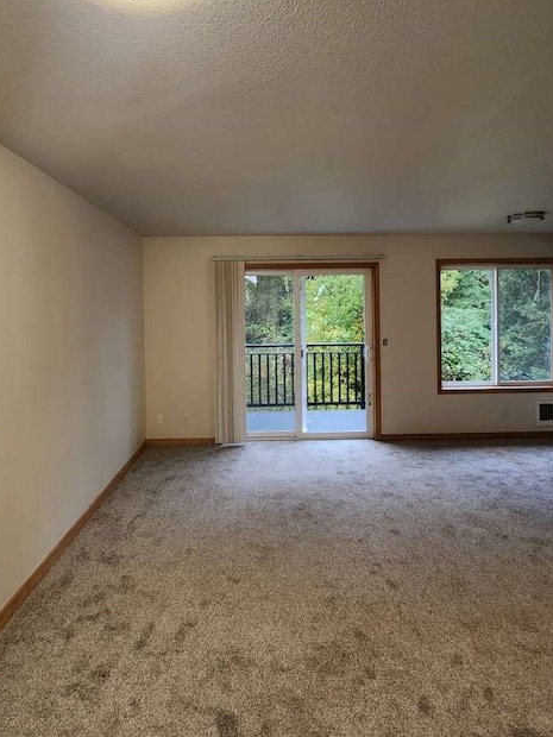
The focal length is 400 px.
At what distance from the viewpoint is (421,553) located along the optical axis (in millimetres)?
2524

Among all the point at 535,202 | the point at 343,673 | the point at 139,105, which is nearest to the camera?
the point at 139,105

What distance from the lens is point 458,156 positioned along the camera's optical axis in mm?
1988

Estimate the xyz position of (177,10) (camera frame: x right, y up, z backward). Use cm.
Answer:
(-25, 92, -91)

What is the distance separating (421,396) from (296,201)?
274 cm

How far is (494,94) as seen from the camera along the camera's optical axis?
1381 millimetres

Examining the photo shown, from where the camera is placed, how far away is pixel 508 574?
234 centimetres

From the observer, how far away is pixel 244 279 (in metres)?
4.22

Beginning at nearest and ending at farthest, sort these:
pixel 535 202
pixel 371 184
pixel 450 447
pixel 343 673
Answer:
1. pixel 343 673
2. pixel 371 184
3. pixel 535 202
4. pixel 450 447

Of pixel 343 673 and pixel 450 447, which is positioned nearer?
pixel 343 673

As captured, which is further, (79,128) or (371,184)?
(371,184)

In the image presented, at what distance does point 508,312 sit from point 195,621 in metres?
4.34

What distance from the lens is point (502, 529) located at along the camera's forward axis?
277 cm

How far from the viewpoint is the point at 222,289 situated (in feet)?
13.7

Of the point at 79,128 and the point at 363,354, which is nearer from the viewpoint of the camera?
the point at 79,128

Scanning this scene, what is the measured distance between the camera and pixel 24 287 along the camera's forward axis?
6.63 feet

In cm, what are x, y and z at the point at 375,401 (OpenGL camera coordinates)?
(110, -32, -458)

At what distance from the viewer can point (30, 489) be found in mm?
2163

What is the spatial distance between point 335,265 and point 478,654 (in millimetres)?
3446

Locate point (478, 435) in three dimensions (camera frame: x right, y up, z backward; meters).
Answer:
(2.25, -0.70, -4.63)

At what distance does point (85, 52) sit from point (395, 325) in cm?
388

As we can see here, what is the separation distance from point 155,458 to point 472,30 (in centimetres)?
395

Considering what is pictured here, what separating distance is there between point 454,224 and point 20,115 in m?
3.57
